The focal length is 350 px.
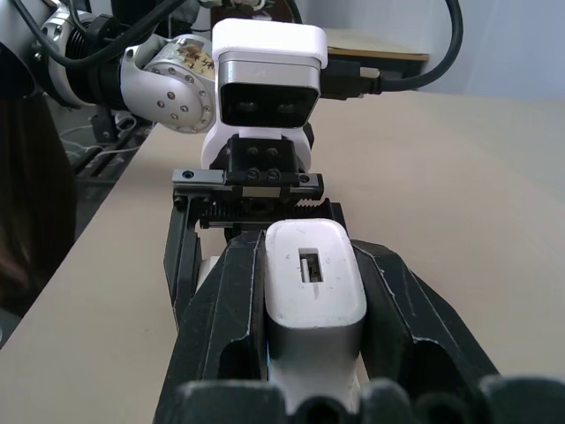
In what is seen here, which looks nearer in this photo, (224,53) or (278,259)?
(278,259)

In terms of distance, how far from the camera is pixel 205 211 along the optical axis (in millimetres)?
169

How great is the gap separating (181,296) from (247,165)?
0.069m

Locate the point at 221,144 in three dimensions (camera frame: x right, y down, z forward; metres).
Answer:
(-0.032, -0.037, 0.192)

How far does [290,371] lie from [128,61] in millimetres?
231

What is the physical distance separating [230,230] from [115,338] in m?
0.074

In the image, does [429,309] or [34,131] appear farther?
[34,131]

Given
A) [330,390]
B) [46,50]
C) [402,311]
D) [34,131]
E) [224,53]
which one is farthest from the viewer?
[34,131]

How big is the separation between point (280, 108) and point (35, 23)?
0.184m

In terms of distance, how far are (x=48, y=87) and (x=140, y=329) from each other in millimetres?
192

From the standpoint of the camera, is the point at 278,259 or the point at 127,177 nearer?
the point at 278,259

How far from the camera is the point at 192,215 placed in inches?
6.40

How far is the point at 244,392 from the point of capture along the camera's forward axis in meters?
0.050

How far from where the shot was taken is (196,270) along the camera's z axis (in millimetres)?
148

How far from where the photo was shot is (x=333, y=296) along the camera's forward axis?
7.6 centimetres

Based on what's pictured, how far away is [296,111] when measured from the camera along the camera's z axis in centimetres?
16.2

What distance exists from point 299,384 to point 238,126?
132 millimetres

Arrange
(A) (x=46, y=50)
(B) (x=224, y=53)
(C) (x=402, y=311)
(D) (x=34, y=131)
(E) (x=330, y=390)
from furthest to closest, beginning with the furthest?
(D) (x=34, y=131)
(A) (x=46, y=50)
(B) (x=224, y=53)
(E) (x=330, y=390)
(C) (x=402, y=311)

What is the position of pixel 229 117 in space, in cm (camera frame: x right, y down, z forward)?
(-2.4, -4.5, 16.6)

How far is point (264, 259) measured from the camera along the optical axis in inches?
3.26

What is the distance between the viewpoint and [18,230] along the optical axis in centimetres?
92.5

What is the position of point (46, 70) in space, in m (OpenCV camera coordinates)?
(-0.157, -0.095, 0.233)

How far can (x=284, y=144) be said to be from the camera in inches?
7.39
